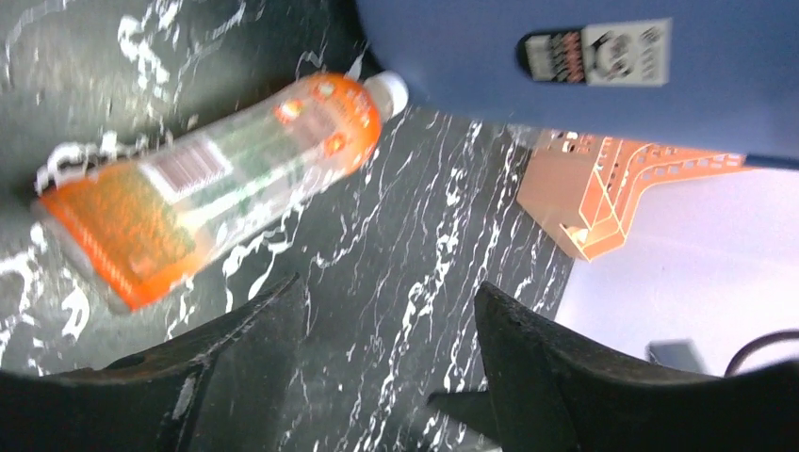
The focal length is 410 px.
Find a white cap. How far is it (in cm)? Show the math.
Location: (389, 79)
Edges: (382, 73), (403, 108)
Apparent size = √((403 - 382)² + (108 - 73)²) = 41 px
Real size ≈ 2.8 cm
Distance = focal length · real size / apparent size = 410 · 2.8 / 41 = 28.0 cm
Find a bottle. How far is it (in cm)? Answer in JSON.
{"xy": [145, 220], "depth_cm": 16.8}
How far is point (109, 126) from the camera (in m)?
0.20
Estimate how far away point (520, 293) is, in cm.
67.4
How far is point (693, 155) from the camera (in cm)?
72.5
